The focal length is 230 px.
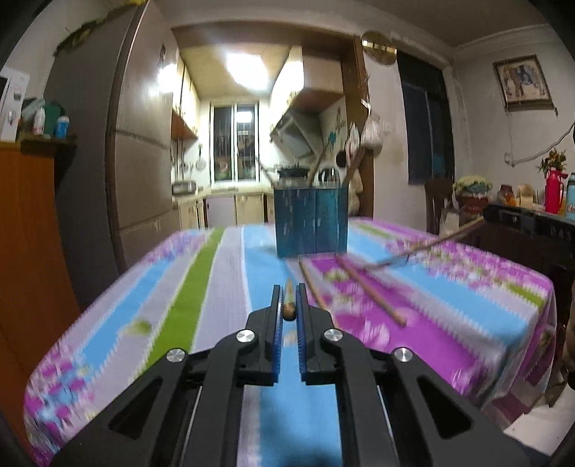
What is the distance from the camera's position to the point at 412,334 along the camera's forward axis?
184 mm

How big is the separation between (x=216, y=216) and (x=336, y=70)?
230.3 centimetres

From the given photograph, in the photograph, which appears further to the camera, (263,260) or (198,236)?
(198,236)

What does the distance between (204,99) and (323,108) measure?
2.113m

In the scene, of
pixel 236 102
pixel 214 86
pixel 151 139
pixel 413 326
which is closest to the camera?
pixel 413 326

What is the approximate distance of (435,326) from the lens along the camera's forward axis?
188mm

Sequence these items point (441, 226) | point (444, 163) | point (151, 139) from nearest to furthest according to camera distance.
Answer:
point (151, 139), point (441, 226), point (444, 163)

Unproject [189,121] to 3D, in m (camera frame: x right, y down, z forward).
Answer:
(-1.195, -1.375, 2.329)

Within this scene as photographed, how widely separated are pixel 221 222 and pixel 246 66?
207.7 centimetres

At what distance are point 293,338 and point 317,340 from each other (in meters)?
0.141

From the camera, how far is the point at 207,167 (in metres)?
3.222

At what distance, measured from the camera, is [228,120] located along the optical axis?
3.211 metres

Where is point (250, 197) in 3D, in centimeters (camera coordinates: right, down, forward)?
(-50.4, -49.5, 301.6)

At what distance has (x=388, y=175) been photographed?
1503 millimetres

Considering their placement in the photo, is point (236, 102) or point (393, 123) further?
point (236, 102)

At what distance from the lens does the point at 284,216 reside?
419 mm

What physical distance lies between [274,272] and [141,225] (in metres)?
0.683

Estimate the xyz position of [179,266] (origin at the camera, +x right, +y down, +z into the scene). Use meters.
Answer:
(-0.212, 0.065, 0.404)

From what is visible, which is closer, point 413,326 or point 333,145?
point 413,326

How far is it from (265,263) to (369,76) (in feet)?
5.472

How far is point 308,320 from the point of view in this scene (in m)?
0.084

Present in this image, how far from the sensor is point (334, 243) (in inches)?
17.22

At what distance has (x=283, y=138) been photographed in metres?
2.786
